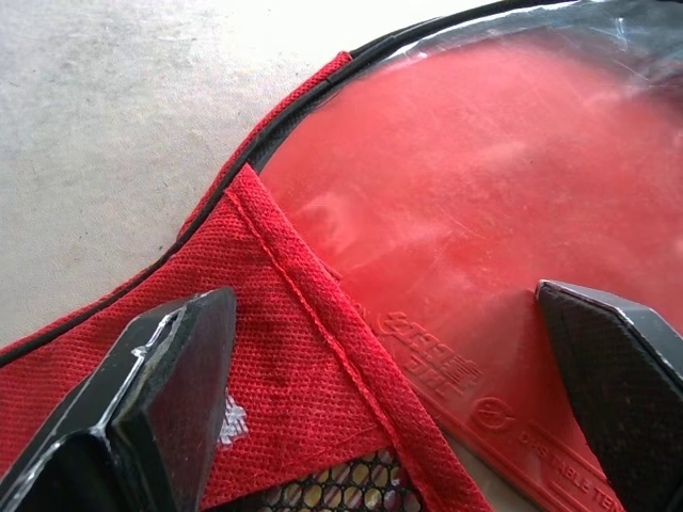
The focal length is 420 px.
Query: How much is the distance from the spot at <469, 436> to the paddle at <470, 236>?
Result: 1.9 inches
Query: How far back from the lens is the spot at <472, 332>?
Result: 3.8 inches
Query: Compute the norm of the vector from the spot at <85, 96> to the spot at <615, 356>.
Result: 6.6 inches
